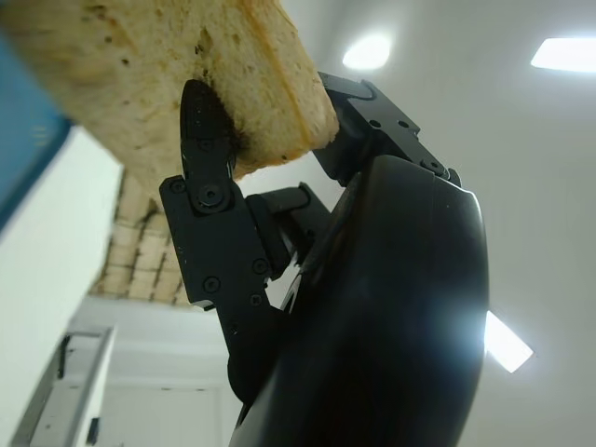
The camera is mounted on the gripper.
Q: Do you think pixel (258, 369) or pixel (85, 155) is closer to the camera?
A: pixel (258, 369)
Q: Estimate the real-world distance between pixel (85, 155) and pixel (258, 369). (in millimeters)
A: 380
